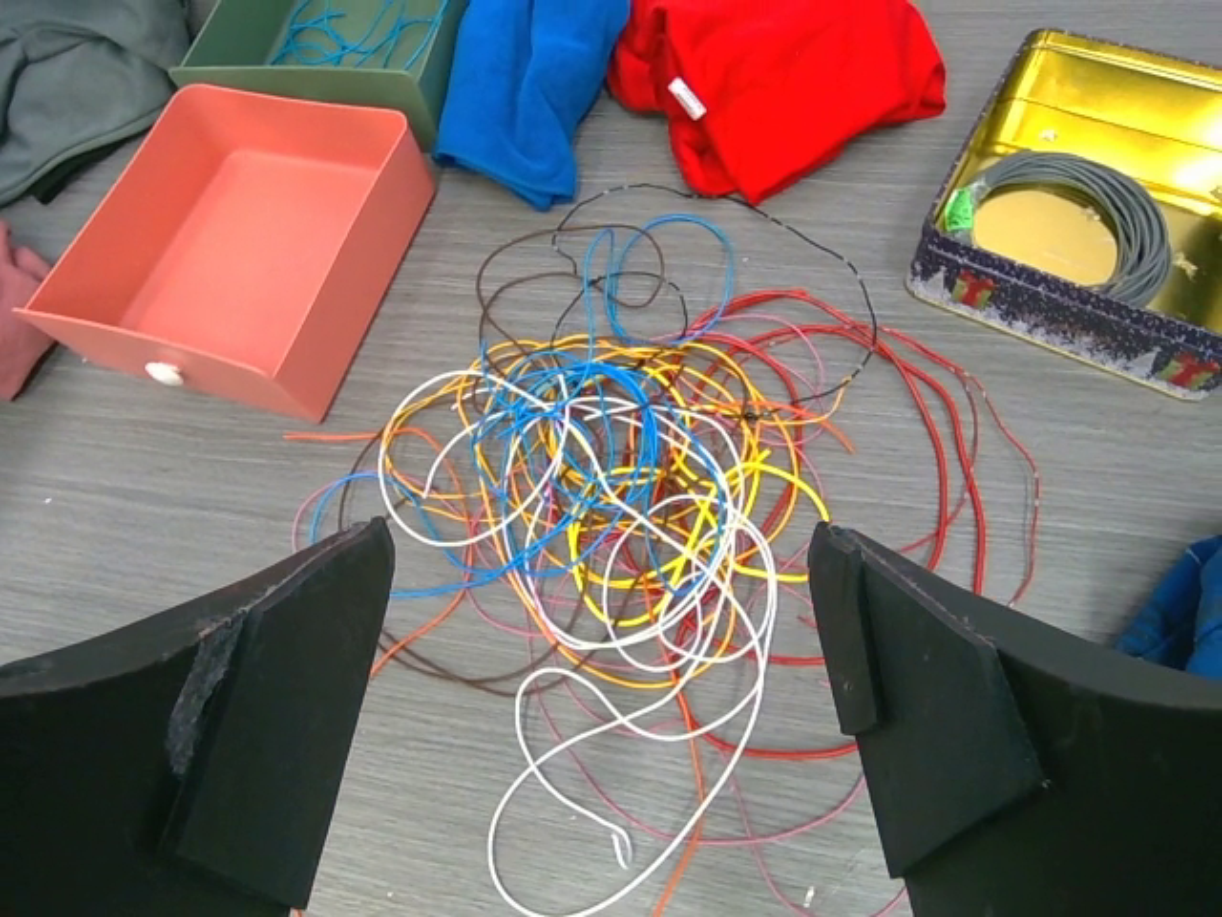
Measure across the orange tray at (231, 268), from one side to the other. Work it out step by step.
Physical size ≈ 19.2 cm
Edges: (123, 176), (378, 302)
Apparent size = √((378 - 123)² + (302 - 176)²) = 284 px
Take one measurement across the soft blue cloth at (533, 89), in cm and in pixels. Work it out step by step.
Physical size ≈ 9.3 cm
Edges: (454, 66), (589, 106)
Apparent size = √((589 - 454)² + (106 - 66)²) = 141 px
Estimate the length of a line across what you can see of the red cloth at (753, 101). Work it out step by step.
Physical size ≈ 21.1 cm
Edges: (619, 101), (944, 101)
Apparent size = 944 - 619 = 325 px
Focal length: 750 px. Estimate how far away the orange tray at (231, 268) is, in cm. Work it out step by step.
Distance from the camera = focal length · physical size / apparent size = 750 · 19.2 / 284 = 50.7 cm
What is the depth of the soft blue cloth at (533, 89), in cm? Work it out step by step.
Distance from the camera = focal length · physical size / apparent size = 750 · 9.3 / 141 = 49.5 cm
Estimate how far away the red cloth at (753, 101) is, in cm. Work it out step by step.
Distance from the camera = focal length · physical size / apparent size = 750 · 21.1 / 325 = 48.7 cm
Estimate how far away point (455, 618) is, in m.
0.40
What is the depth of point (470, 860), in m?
0.35
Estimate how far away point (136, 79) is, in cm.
56.7
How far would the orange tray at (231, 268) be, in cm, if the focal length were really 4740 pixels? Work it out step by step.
Distance from the camera = focal length · physical size / apparent size = 4740 · 19.2 / 284 = 320.5 cm
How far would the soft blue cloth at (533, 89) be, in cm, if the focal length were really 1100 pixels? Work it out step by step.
Distance from the camera = focal length · physical size / apparent size = 1100 · 9.3 / 141 = 72.6 cm
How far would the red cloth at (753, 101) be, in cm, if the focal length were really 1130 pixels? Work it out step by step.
Distance from the camera = focal length · physical size / apparent size = 1130 · 21.1 / 325 = 73.4 cm
